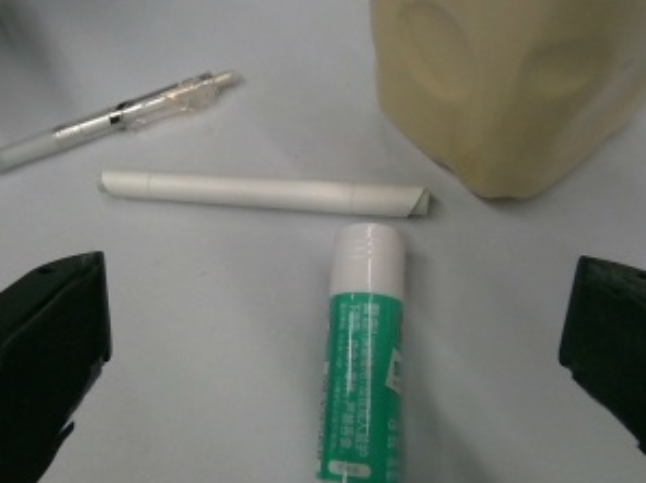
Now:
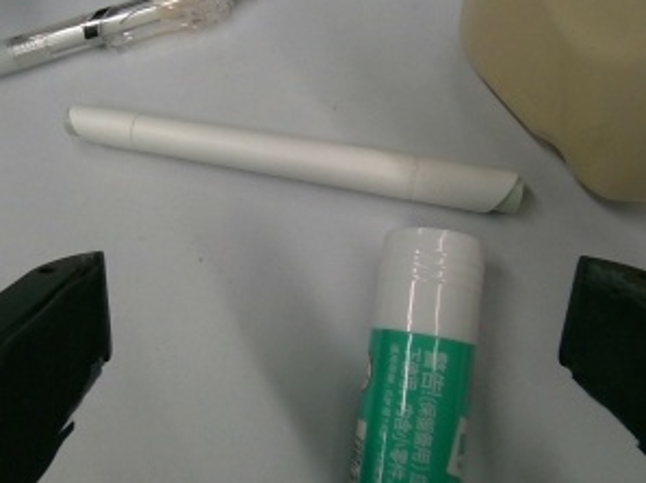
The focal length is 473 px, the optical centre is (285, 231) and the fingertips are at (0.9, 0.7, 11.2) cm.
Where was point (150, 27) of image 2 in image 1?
[158, 112]
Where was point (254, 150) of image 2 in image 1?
[238, 189]
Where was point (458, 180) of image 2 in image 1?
[383, 195]
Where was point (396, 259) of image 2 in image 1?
[340, 247]
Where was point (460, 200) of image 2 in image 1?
[387, 209]
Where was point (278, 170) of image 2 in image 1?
[256, 201]
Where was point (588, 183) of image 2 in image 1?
[474, 189]
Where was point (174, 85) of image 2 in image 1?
[178, 151]
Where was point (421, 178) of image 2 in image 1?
[358, 196]
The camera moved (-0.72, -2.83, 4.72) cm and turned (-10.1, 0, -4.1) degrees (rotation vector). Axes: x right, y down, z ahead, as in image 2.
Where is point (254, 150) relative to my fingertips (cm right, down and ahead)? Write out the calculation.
Match in image 1: (238, 189)
Lens distortion: small
Corrected for the turn = (238, 189) rotated by (10.1, 0, 4.1) degrees = (243, 99)
Disparity in y = 99 - 150 = -51 px
Pixels from centre = 99 - 231 = -132 px
Depth = (focal length * move down - pixels from centre * move ahead) / disparity = (473 * (-2.83) - (-132) * 4.72) / (-51) = (-1338.59 - (-623.04)) / (-51) = -715.55 / (-51) = 14.0 cm
Right of the camera = (x - centre x) * depth / focal length = (254 - 285) * 14.0 / 473 = -0.9 cm
Down from the camera = (y - centre y) * depth / focal length = (150 - 231) * 14.0 / 473 = -2.4 cm
From the fingertips = (right, down, depth) - fingertips = (-0.9, -2.4, 14.0) - (0.9, 0.7, 11.2) = (-1.8, -3.1, 2.8) cm
Between the fingers? no
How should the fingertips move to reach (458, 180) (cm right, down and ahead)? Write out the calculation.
Match in image 1: (383, 195)
Lens distortion: small
Corrected for the turn = (383, 195) rotated by (10.1, 0, 4.1) degrees = (391, 117)
Disparity in x = 391 - 458 = -67 px
Pixels from centre = 391 - 285 = 106 px
Depth = (focal length * move right - pixels from centre * move ahead) / disparity = (473 * (-0.72) - 106 * 4.72) / (-67) = (-340.56 - 500.32) / (-67) = -840.88 / (-67) = 12.6 cm
Right of the camera = (x - centre x) * depth / focal length = (458 - 285) * 12.6 / 473 = 4.6 cm
Down from the camera = (y - centre y) * depth / focal length = (180 - 231) * 12.6 / 473 = -1.4 cm
From the fingertips = (right, down, depth) - fingertips = (4.6, -1.4, 12.6) - (0.9, 0.7, 11.2) = (3.7, -2.1, 1.4) cm
Between the fingers? no
